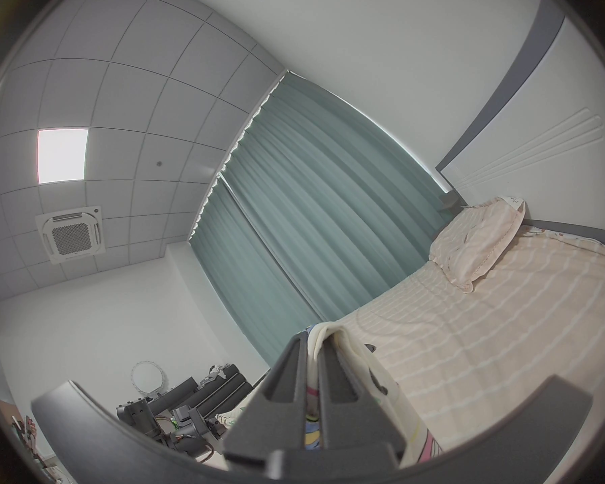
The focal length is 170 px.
- depth margin pixel (272, 199) over pixel (347, 265): 1 ft
- pixel (204, 177) z distance from camera: 8 ft
- sensor-to-pixel (202, 251) distance: 10 ft
- depth at pixel (253, 323): 8 ft
- pixel (401, 214) depth (from camera): 5 ft
- pixel (185, 328) depth value: 8 ft
